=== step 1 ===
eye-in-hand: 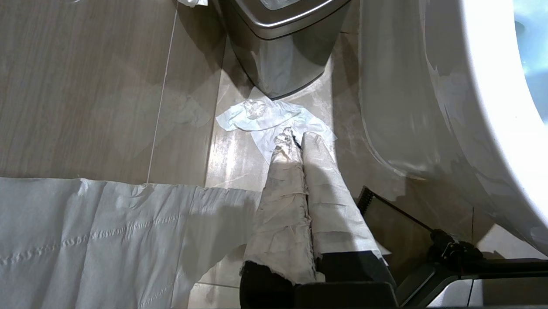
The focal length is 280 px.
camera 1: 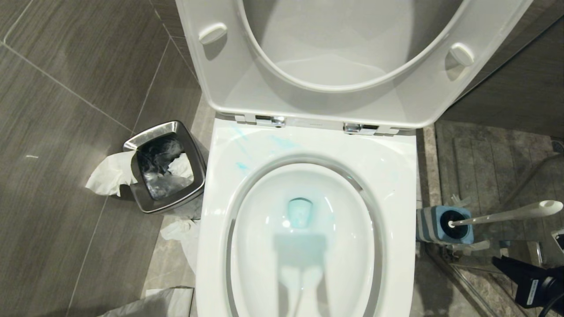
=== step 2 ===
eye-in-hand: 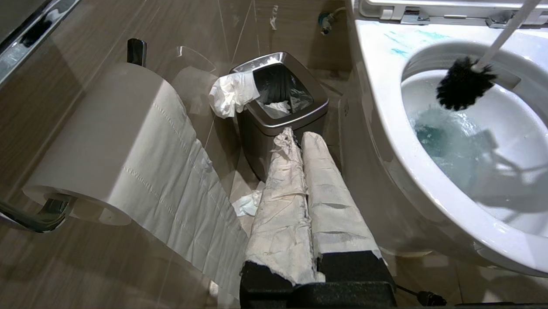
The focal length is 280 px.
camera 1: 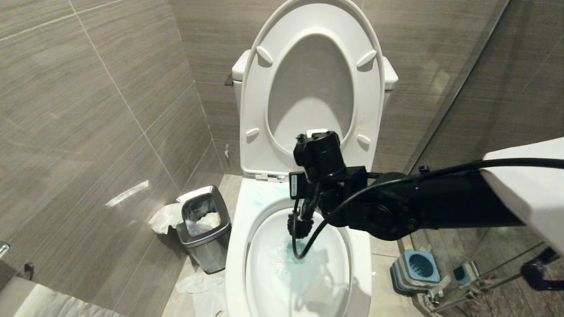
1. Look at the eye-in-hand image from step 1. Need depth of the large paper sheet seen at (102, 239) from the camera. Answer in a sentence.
The large paper sheet seen at (102, 239) lies at roughly 0.135 m from the camera.
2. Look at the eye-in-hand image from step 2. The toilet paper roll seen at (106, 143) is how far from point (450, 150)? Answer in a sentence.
In the real scene, point (450, 150) and the toilet paper roll seen at (106, 143) are separated by 0.686 m, point to point.
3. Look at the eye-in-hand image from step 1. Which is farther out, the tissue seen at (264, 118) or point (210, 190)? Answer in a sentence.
When the tissue seen at (264, 118) and point (210, 190) are compared by camera distance, the farther is the tissue seen at (264, 118).
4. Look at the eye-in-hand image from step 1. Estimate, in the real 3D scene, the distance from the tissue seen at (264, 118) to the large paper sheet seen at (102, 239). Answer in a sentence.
The 3D distance between the tissue seen at (264, 118) and the large paper sheet seen at (102, 239) comes to 0.568 m.
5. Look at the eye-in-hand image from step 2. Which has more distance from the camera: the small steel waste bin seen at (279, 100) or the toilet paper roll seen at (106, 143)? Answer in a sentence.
Of the toilet paper roll seen at (106, 143) and the small steel waste bin seen at (279, 100), the more distant from the viewpoint is the small steel waste bin.
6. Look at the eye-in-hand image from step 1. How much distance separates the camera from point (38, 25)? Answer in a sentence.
The distance from the camera to point (38, 25) is 0.207 m.
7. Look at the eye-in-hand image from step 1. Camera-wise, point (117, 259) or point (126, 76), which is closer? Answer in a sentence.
Checking point (117, 259) against point (126, 76), the one with less depth is point (117, 259).
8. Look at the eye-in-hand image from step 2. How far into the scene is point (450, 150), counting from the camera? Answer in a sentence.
The camera is separated from point (450, 150) by 0.643 m.
